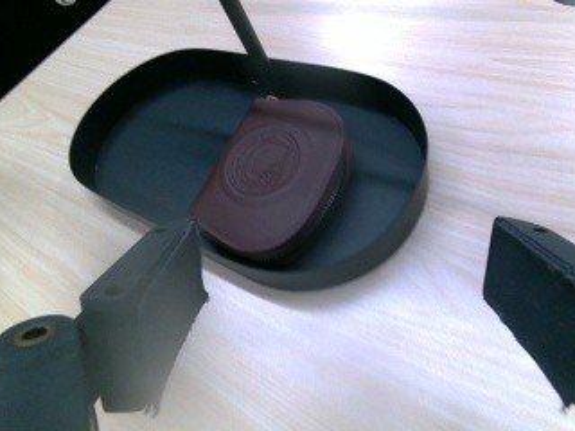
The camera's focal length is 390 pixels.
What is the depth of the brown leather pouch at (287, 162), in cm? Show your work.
Actual size ~ 10.7 cm
Opposite edges: (235, 251), (322, 104)
Size in the image = sqrt((322 - 235)**2 + (251 - 104)**2) = 171 px
Distance from the camera = focal length * actual size / size in the image = 390 * 10.7 / 171 = 24.4 cm
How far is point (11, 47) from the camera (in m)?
0.563
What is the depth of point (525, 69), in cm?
26.7
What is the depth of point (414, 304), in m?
0.206
